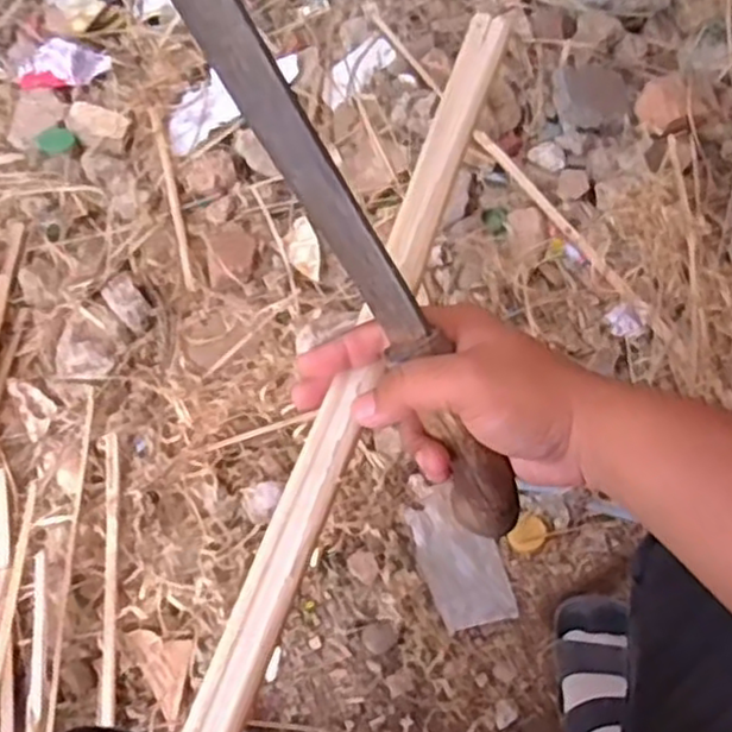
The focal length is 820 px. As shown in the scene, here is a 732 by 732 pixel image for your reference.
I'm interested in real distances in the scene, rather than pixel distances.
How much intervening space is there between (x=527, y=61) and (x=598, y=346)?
411 mm

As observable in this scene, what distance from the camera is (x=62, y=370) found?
0.943m

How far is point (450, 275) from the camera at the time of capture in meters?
0.909

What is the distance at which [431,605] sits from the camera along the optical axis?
31.81 inches

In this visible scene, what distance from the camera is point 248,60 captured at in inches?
14.25

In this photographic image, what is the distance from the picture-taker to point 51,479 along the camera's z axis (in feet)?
2.961

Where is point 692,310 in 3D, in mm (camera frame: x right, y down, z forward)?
(344, -56, 815)

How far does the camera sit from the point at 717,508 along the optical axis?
33.3 cm

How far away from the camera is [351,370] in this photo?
1.388ft

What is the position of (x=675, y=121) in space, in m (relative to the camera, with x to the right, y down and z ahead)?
(0.368, -0.283, 0.930)

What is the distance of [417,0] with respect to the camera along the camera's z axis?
109.1 centimetres

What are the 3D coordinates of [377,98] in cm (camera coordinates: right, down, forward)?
(2.5, -31.5, 100.8)

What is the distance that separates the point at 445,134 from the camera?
1.607ft

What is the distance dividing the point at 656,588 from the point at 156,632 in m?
0.531
